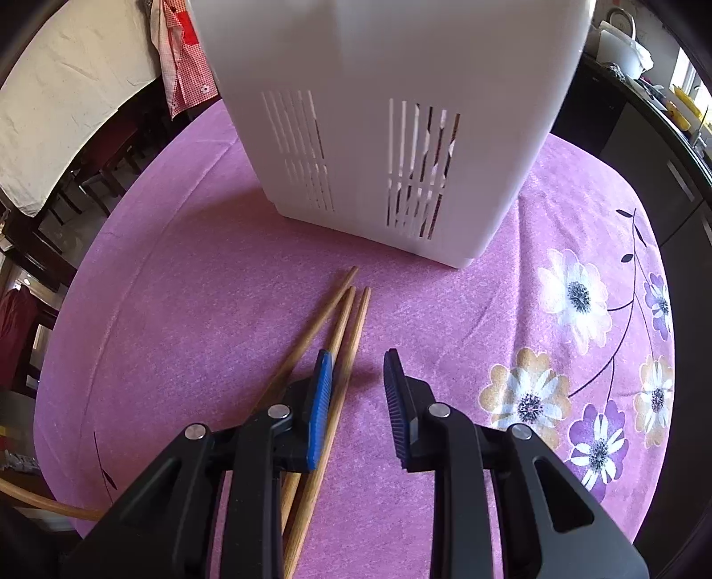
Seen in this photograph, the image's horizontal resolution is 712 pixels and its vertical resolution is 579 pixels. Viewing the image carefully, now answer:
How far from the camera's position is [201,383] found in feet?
0.456

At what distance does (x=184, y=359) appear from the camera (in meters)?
0.145

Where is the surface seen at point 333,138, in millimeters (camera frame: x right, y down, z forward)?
(-8, -63, 98)

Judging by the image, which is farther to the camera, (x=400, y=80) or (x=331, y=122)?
(x=331, y=122)

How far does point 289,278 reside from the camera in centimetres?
16.3

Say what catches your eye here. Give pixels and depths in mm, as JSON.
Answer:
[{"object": "holder", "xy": [382, 133], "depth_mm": 87}]

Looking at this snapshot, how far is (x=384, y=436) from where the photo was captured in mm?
123

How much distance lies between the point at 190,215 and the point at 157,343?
0.109 metres

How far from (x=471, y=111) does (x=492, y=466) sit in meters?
0.107

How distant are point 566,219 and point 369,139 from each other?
0.187 meters

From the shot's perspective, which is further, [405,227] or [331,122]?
[405,227]

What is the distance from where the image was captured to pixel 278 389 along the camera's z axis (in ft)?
0.436

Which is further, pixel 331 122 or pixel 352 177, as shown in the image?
pixel 352 177

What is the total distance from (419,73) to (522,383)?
0.500 ft

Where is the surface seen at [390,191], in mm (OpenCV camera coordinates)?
(17, -46, 116)

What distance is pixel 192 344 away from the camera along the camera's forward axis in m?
0.149

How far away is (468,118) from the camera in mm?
67

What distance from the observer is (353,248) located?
168mm
